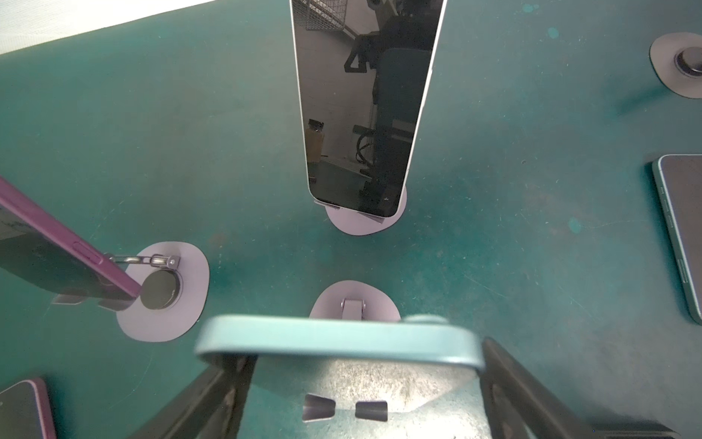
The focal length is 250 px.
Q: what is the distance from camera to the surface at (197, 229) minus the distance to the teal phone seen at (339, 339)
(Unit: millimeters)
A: 205 millimeters
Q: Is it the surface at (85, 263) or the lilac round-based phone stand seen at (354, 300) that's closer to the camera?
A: The surface at (85, 263)
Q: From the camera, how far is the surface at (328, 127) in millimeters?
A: 156 millimeters
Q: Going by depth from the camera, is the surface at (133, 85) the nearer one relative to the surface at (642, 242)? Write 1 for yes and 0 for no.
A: 0
